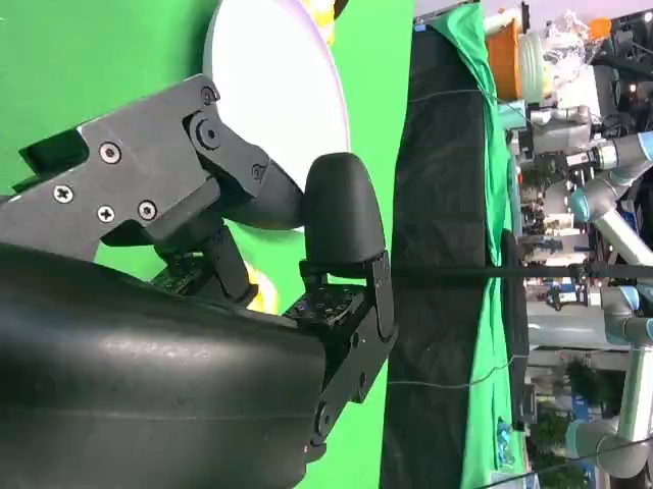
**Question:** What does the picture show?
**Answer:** A black robot gripper is held over a bright green surface near a white plate, with robot arms and a cluttered lab in the background.

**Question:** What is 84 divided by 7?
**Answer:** It's 12.

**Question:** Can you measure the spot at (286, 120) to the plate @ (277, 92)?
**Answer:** roughly 2.6 cm

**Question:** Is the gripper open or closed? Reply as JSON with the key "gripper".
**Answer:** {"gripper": "open"}

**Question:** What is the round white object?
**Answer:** It looks like a plate.

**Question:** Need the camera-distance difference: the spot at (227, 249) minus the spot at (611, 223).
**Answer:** roughly -90.6 cm

